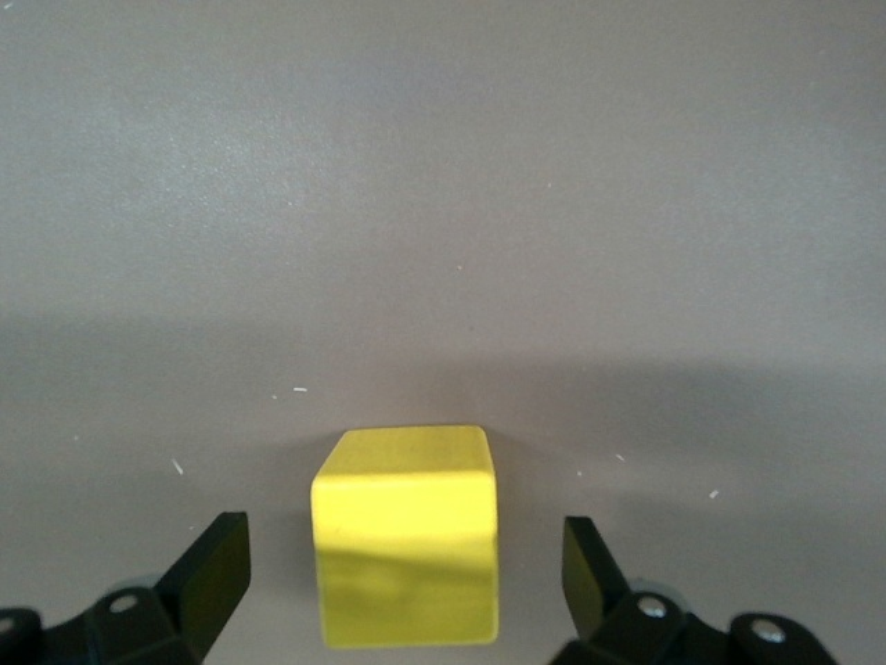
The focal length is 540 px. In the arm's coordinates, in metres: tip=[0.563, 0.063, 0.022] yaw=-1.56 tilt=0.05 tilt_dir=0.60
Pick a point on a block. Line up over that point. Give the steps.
Block: at (406, 552)
Spot straight below the gripper: (411, 529)
Error right in the picture ≈ 0.001 m
Error up in the picture ≈ 0.001 m
Picture right, in the arm's axes = (cos(yaw), sin(yaw)) = (cos(-1.56), sin(-1.56)) = (0.011, -1.000)
Picture up, in the arm's axes = (-sin(yaw), cos(yaw)) = (1.000, 0.011)
Move = error right × picture right + error up × picture up = 0.001 × (0.011, -1.000) + 0.001 × (1.000, 0.011) = (0.001, -0.001) m
Target = tip + move = (0.563, 0.063) + (0.001, -0.001) = (0.564, 0.062) m
Distance to move = √(0.001² + (-0.001)²) = 0.001 m
Lined up already (within 0.02 m)? 0.001 < 0.02, so yes
